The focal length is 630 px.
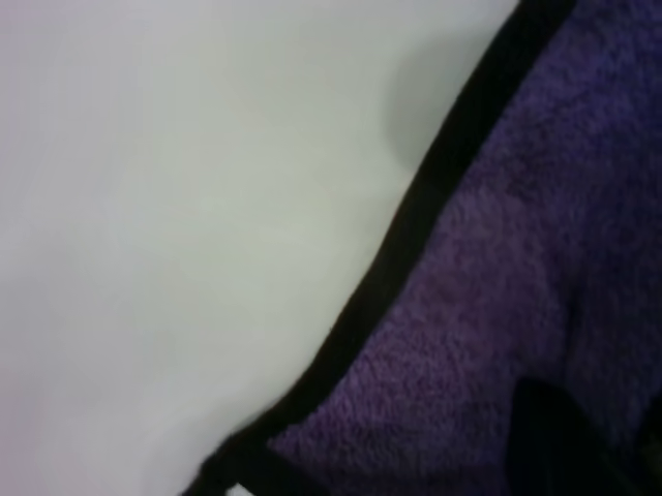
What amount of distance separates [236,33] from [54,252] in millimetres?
63

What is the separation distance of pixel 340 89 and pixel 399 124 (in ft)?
0.04

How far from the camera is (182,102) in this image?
0.13 metres

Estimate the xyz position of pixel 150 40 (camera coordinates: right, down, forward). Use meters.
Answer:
(-0.037, -0.045, 0.133)

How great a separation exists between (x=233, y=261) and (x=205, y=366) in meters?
0.02

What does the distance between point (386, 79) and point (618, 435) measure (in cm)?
8.0

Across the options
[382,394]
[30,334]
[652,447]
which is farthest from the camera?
[30,334]

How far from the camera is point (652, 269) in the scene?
11.0cm

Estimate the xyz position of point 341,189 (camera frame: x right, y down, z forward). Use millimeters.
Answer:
(3, -13, 128)

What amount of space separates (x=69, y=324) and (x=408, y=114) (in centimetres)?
8.8

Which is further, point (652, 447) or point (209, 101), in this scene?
point (209, 101)

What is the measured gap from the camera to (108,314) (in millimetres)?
142

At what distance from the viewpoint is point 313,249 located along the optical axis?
0.429ft

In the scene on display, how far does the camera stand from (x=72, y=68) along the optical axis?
0.14m

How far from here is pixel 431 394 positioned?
12.5 cm

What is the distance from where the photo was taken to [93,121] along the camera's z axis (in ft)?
0.45

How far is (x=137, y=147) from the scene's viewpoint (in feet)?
0.45

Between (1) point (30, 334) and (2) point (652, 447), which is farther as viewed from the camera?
(1) point (30, 334)

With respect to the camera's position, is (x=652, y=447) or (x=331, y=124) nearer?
(x=652, y=447)

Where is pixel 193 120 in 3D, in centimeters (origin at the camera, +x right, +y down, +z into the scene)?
(-2.8, -2.8, 13.3)

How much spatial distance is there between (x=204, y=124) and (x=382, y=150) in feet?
0.12

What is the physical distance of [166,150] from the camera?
0.14m

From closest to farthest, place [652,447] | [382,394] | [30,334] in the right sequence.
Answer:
[652,447]
[382,394]
[30,334]
